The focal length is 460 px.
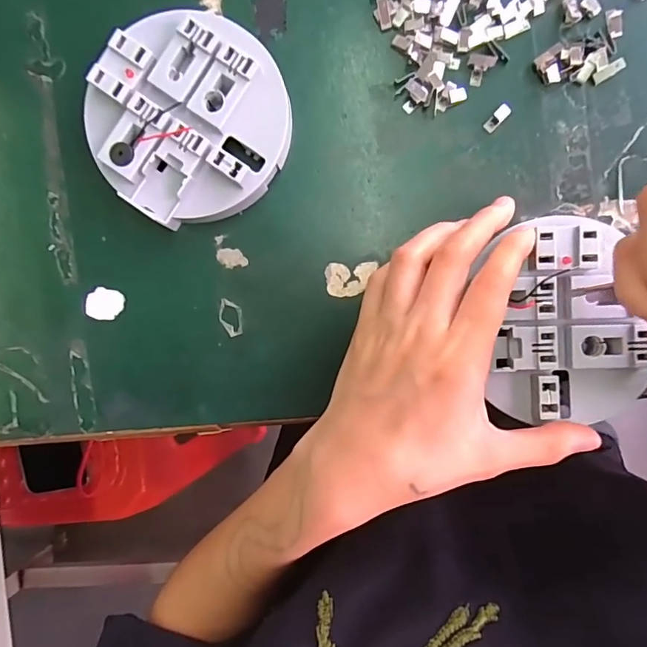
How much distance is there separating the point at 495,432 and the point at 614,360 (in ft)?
0.232

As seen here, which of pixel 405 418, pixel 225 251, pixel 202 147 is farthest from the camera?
pixel 225 251

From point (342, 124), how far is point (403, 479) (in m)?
0.183

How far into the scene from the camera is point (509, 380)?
22.9 cm

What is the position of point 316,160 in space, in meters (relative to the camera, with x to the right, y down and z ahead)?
(-0.004, -0.089, 0.249)

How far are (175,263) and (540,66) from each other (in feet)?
0.715

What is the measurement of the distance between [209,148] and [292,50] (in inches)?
2.92

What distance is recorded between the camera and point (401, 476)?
0.201 m

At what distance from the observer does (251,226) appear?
0.250 meters

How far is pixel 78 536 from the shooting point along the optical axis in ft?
3.902

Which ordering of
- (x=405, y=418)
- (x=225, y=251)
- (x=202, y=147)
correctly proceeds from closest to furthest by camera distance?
(x=405, y=418)
(x=202, y=147)
(x=225, y=251)

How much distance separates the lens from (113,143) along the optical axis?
231 mm

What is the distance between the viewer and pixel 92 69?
22.8 centimetres

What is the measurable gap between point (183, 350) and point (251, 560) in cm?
11.8

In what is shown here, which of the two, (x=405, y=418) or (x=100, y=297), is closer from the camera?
(x=405, y=418)

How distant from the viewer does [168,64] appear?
23.0cm

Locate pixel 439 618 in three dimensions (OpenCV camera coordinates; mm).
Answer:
(51, 129, 202)

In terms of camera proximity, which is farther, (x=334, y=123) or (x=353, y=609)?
(x=334, y=123)

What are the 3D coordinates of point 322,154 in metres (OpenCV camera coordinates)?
(0.000, -0.091, 0.248)

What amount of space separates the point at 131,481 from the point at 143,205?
431 mm

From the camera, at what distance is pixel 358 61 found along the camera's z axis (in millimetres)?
244

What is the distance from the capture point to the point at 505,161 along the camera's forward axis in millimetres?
243

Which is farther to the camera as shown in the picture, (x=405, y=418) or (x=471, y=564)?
(x=471, y=564)
